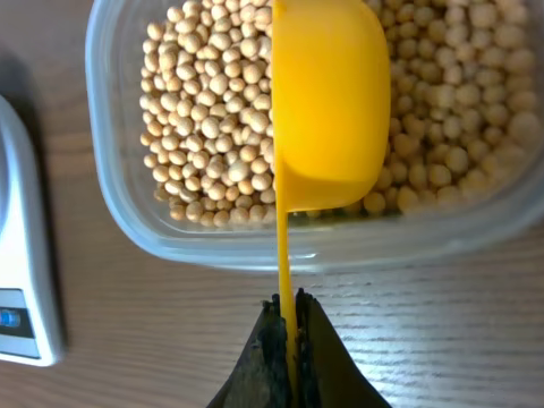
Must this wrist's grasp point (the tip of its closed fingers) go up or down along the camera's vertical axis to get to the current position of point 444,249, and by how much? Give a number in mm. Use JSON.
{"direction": "up", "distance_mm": 23}

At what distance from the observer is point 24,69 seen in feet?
0.94

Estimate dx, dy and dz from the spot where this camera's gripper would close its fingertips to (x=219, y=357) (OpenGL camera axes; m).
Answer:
(-0.034, -0.056, -0.122)

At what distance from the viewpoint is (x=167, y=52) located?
149 millimetres

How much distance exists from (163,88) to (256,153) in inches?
2.03

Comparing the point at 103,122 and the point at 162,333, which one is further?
the point at 162,333

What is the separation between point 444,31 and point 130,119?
0.12m

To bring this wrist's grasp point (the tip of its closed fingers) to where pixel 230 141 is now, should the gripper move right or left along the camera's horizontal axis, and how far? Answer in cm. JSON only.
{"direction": "left", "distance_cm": 1.8}

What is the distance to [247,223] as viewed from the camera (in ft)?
0.43

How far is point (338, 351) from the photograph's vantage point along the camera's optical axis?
68mm

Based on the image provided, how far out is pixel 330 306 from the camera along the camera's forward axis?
0.603 feet

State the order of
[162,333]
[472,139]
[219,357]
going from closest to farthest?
[472,139] → [219,357] → [162,333]

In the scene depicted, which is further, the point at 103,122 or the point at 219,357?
the point at 219,357

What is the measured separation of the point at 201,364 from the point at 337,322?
94 mm

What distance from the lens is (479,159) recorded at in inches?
3.97

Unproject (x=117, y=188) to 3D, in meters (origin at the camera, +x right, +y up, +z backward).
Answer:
(-0.060, 0.006, -0.145)

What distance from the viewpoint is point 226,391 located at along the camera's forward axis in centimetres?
6.3

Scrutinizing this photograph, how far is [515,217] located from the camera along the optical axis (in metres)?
0.08

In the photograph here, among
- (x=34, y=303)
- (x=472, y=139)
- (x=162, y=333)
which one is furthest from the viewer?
(x=34, y=303)

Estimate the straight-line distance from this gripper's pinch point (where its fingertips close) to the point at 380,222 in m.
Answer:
0.04

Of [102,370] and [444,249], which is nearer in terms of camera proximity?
[444,249]

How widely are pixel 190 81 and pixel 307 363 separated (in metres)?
0.12

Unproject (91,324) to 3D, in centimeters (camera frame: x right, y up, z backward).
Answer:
(-13.1, -8.7, -26.9)

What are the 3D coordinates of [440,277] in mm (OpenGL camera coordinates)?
(74, -32, -158)

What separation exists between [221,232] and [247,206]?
0.01m

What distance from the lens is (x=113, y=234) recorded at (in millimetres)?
253
